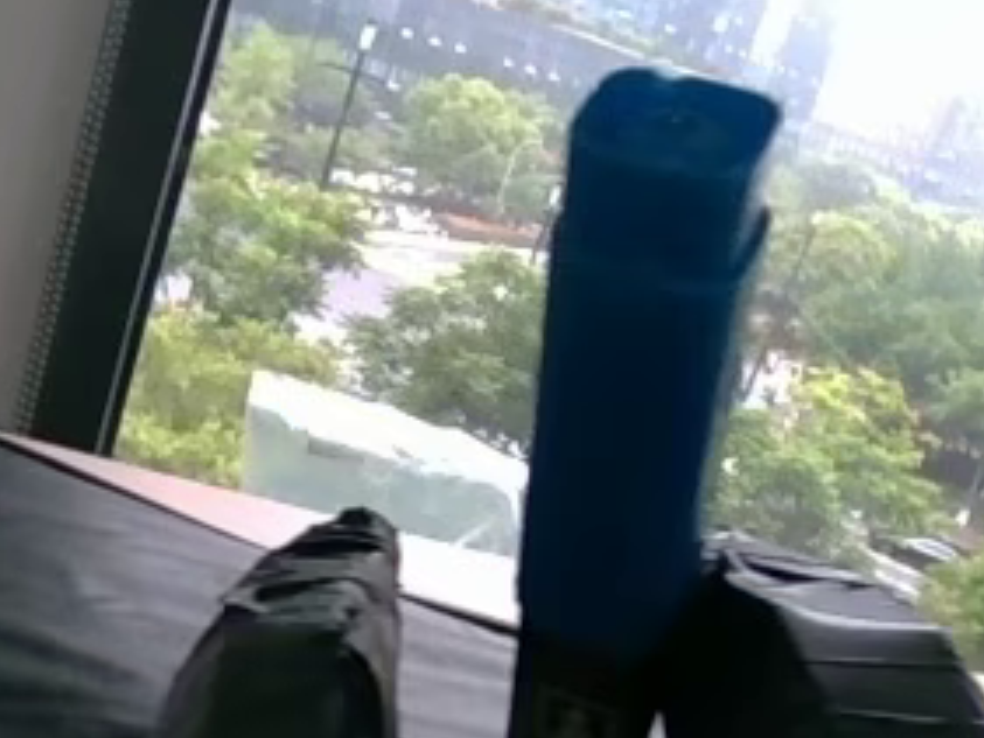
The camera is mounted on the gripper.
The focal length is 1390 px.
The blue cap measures 1.1 cm across.
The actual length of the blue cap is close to 3.5 cm.
